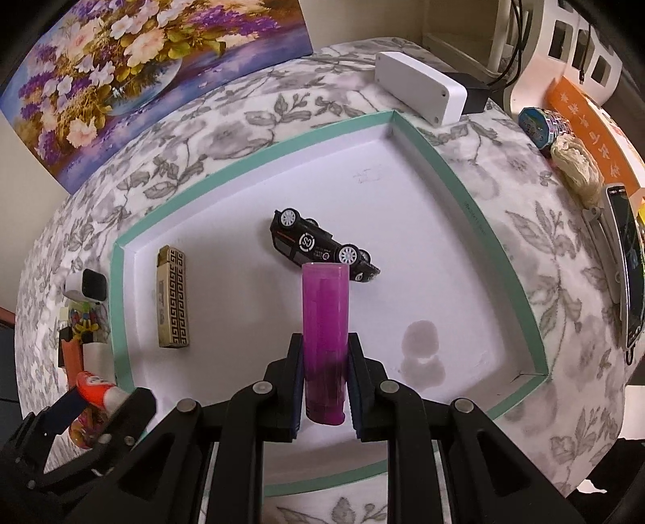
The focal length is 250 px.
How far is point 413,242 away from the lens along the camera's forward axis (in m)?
0.160

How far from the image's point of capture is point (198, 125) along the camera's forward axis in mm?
254

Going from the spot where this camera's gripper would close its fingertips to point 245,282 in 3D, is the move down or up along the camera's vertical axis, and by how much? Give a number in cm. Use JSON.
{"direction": "up", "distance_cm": 3.2}

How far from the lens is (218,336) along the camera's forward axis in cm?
16.3

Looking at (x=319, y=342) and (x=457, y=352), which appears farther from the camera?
(x=457, y=352)

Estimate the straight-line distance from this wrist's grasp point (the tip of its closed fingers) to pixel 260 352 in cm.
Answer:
5.0

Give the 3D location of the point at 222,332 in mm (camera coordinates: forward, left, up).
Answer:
(164, 70, -39)

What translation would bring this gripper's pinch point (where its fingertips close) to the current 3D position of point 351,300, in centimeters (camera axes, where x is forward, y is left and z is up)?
(2.7, -1.8, 2.1)

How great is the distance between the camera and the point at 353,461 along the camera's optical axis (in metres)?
0.125

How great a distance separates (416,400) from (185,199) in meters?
0.214

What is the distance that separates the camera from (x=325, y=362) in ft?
0.322

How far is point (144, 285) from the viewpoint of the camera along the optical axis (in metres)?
0.190

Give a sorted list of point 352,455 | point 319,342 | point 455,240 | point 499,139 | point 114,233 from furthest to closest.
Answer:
1. point 114,233
2. point 499,139
3. point 455,240
4. point 352,455
5. point 319,342

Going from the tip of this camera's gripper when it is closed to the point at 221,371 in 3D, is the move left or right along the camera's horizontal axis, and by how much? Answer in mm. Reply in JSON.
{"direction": "left", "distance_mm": 71}

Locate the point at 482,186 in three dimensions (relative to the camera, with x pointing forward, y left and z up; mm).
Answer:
(167, -136, 77)

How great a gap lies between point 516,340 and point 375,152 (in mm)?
182

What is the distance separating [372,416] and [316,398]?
0.041 meters

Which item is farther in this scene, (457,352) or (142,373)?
(142,373)

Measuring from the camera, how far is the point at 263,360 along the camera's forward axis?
6.03 inches

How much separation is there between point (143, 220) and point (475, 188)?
0.290 m

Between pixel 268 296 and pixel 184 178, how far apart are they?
0.175 m

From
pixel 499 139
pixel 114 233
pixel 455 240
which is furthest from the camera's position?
pixel 114 233

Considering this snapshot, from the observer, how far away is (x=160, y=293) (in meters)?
0.158

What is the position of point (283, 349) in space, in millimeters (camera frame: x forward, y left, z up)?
(154, 24, -47)

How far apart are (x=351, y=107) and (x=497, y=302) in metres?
0.228

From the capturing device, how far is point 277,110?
231 mm
